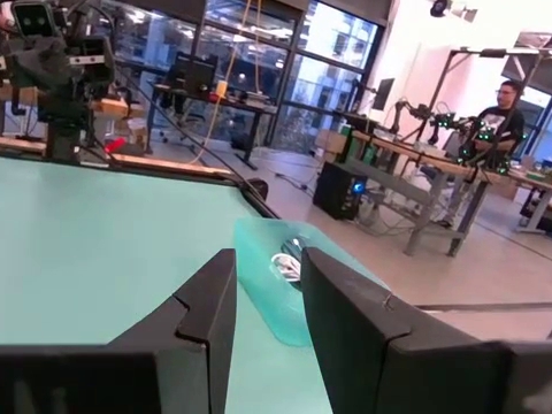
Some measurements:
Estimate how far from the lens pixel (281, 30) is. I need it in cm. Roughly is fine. 463 cm, roughly.
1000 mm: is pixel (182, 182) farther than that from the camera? Nope
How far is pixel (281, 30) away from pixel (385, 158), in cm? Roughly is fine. Estimated: 208 cm.
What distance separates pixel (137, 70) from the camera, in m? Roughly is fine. Depth: 3.99 m.
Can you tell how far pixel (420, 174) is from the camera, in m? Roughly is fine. Close to 3.82 m.
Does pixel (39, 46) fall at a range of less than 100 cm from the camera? Yep
